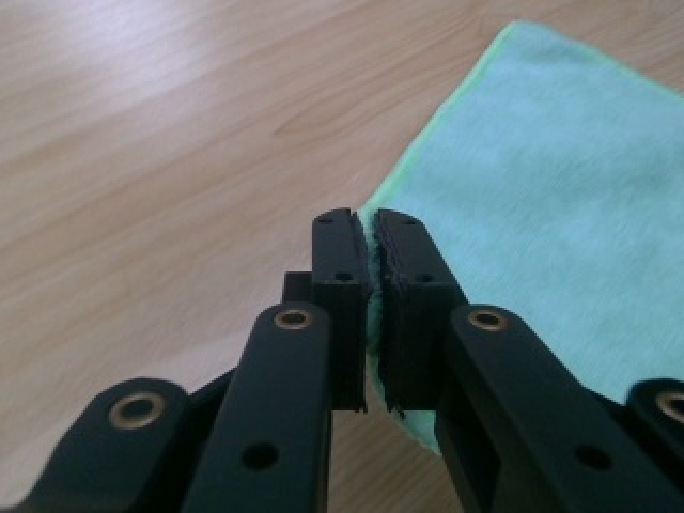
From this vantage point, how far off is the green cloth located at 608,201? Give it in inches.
Around 7.4 inches.
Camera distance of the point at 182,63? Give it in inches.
Around 8.1 inches.
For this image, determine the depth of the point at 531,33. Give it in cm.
Around 23.7 centimeters.
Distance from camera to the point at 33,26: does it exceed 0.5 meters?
No.
